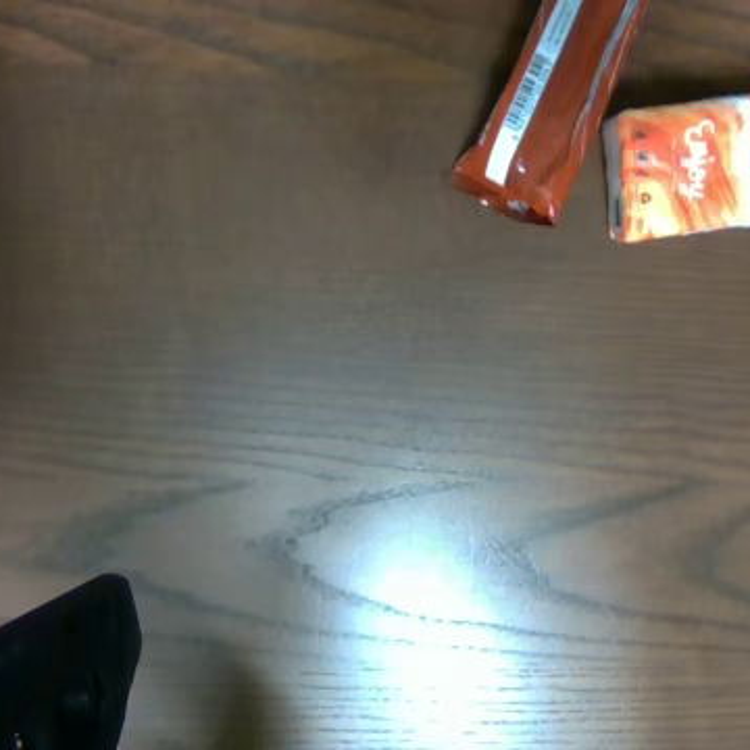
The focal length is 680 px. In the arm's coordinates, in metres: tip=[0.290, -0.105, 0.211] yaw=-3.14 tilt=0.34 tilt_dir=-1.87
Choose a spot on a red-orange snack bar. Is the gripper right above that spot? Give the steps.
Red-orange snack bar: pixel (519, 165)
Spot straight below the gripper: (406, 384)
Error right in the image ≈ 0.046 m
Error up in the image ≈ 0.096 m
Image right, in the arm's axes = (cos(yaw), sin(yaw)) = (cos(-3.14), sin(-3.14)) = (-1.000, -0.002)
Image up, in the arm's axes = (-sin(yaw), cos(yaw)) = (0.002, -1.000)
Move = error right * image right + error up * image up = 0.046 * (-1.000, -0.002) + 0.096 * (0.002, -1.000) = (-0.046, -0.096) m
Goal = tip + move = (0.290, -0.105) + (-0.046, -0.096) = (0.244, -0.201) m
Length of the move = sqrt((-0.046)^2 + (-0.096)^2) = 0.106 m
Lined up (within 0.02 m)? 0.106 >= 0.02, so no
